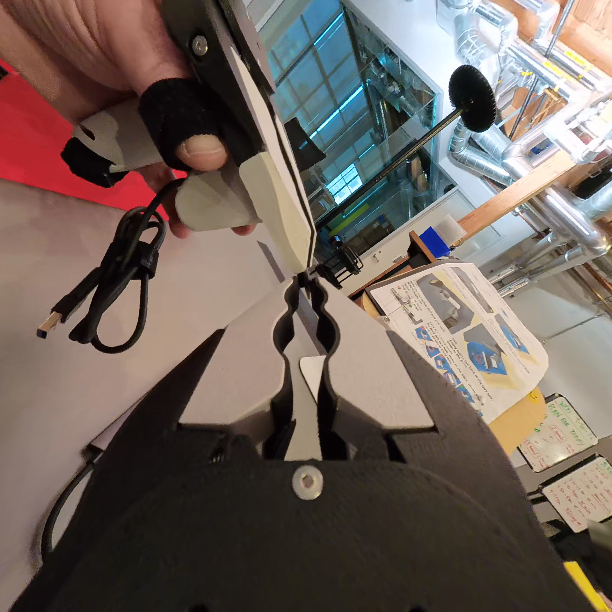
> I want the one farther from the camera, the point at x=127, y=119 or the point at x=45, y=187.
point at x=45, y=187
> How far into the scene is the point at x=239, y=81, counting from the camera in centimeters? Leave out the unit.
10
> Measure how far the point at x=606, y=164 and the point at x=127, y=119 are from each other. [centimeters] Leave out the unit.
399
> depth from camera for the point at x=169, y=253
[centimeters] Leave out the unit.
36
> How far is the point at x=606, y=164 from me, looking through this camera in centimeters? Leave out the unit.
247
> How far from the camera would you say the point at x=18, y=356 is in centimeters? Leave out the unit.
17
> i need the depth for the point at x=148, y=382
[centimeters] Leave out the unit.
23
